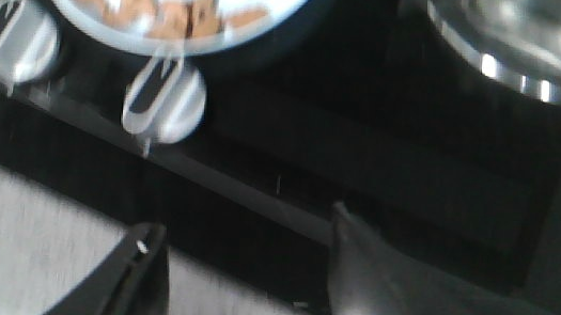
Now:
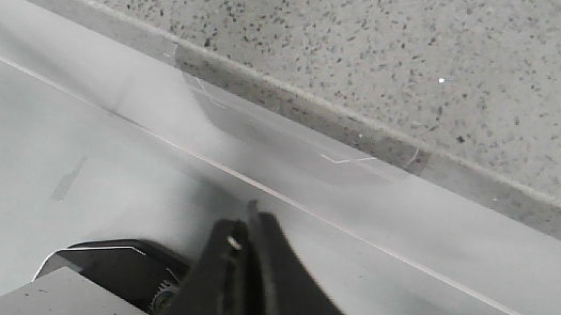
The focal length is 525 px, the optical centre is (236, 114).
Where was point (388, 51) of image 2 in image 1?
out of view
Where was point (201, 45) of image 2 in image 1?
out of view
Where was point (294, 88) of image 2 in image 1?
out of view
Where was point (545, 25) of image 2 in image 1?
out of view
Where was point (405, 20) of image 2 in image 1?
out of view
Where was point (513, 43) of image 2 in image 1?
out of view
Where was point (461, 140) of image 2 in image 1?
out of view
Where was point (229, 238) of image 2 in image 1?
on the gripper
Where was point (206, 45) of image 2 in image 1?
out of view
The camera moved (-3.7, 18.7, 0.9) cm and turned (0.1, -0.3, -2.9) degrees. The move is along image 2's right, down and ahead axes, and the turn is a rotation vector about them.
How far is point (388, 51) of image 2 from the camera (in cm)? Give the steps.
Same point in image 1: out of view, so can't triangulate
Depth ≈ 22.1 cm
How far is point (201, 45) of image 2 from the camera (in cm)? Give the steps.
Same point in image 1: out of view, so can't triangulate
Depth ≈ 23.5 cm
